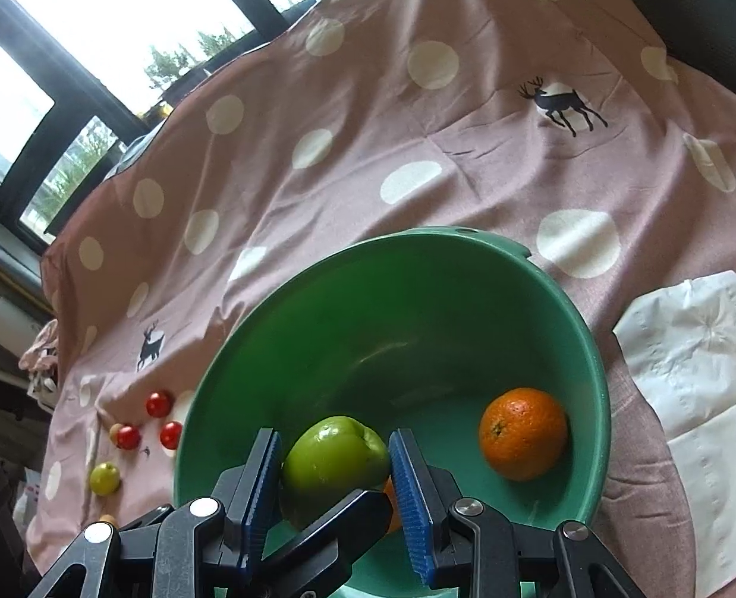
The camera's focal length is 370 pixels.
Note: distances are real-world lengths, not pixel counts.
What distance is there between the spot at (44, 378) and the spot at (622, 318)? Answer: About 103.3 cm.
What's the depth to the spot at (544, 499)? Answer: 13.6 cm from the camera.
Check if the spot at (223, 516) is closer to camera than the spot at (310, 172). Answer: Yes
Straight-line distance, the spot at (365, 90) to the spot at (223, 516)? Answer: 50.1 cm or so.
Is the spot at (365, 90) or the spot at (622, 318) the nearer one? Answer: The spot at (622, 318), by the look of it.
Is the spot at (44, 378) further away from the camera than the spot at (449, 374)? Answer: Yes
Distance between the spot at (544, 499) and the spot at (449, 374) please Answer: Straight line: 9.2 cm.
